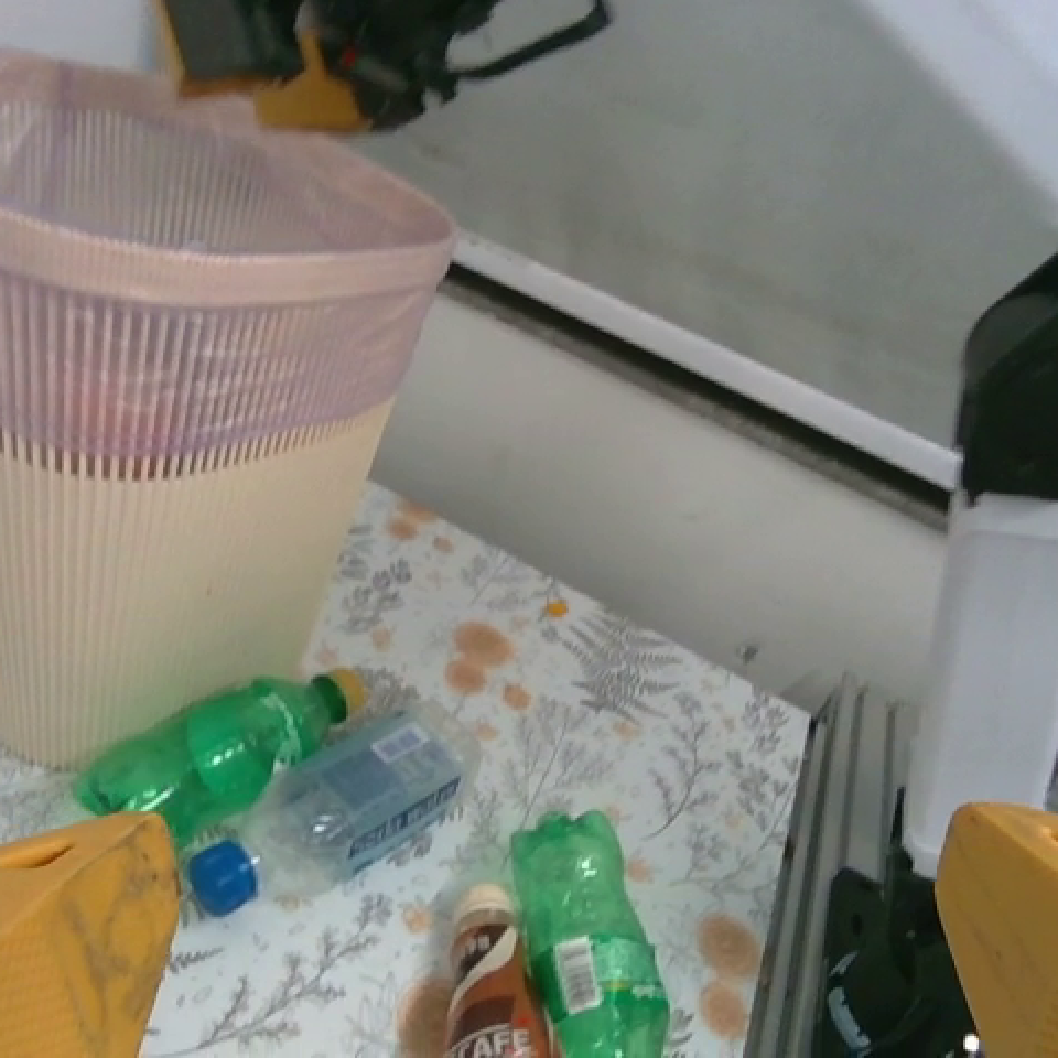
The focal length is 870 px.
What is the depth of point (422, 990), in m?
0.42
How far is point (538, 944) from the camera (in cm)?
41.8
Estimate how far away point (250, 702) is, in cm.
46.2
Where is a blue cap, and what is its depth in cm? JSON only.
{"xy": [223, 880], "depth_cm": 40.1}
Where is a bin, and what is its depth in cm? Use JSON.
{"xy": [135, 307], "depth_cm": 30.7}
